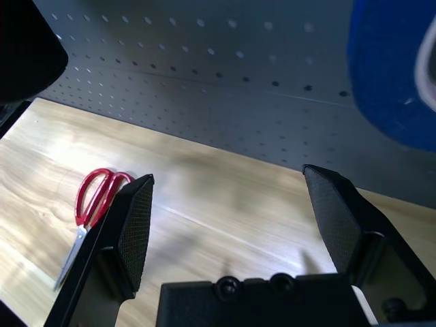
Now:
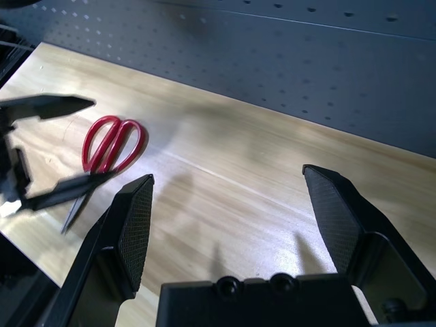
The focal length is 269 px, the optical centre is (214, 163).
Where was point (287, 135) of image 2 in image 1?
[270, 183]
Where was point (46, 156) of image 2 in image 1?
[40, 210]
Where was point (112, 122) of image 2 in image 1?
[103, 175]
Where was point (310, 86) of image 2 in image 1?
[285, 141]
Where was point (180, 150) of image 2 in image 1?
[169, 200]
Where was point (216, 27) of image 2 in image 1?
[195, 93]
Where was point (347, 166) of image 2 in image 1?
hidden
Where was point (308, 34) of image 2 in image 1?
[276, 102]
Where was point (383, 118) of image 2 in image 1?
[354, 168]
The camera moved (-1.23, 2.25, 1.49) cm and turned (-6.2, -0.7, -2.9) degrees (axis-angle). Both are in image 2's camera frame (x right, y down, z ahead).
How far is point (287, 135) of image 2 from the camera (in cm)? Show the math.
In image 1: (270, 183)
Lens distortion: small
With the camera's turn undone = (270, 183) rotated by (6.2, 0.7, 2.9) degrees = (273, 157)
Disparity in y = 157 - 135 = 22 px
Pixels from centre = 157 - 163 = -6 px
Depth = (focal length * move down - pixels from centre * move ahead) / disparity = (269 * 2.25 - (-6) * 1.49) / 22 = (605.25 - (-8.94)) / 22 = 614.19 / 22 = 27.9 cm
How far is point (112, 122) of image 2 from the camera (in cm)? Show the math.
In image 1: (103, 175)
Lens distortion: small
With the camera's turn undone = (103, 175) rotated by (6.2, 0.7, 2.9) degrees = (107, 140)
Disparity in y = 140 - 122 = 18 px
Pixels from centre = 140 - 163 = -23 px
Depth = (focal length * move down - pixels from centre * move ahead) / disparity = (269 * 2.25 - (-23) * 1.49) / 18 = (605.25 - (-34.27)) / 18 = 639.52 / 18 = 35.5 cm
